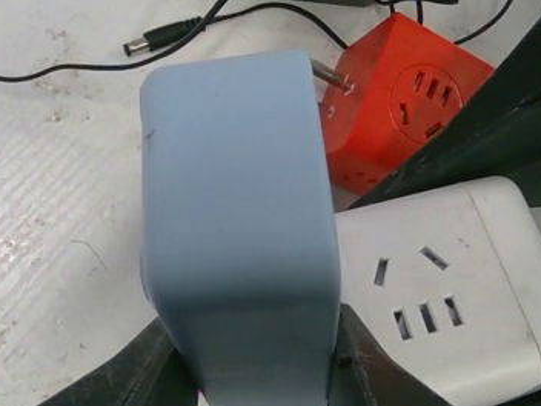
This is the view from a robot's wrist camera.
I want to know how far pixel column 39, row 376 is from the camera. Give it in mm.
Roughly 266 mm.
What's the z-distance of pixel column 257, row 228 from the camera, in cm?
About 9.2 cm from the camera.
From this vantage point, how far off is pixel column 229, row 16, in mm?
295 mm from the camera.
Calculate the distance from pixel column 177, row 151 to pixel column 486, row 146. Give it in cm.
My estimate is 10.3 cm.
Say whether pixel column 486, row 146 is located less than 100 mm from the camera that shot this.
No
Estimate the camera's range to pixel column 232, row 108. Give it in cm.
Around 10.1 cm.
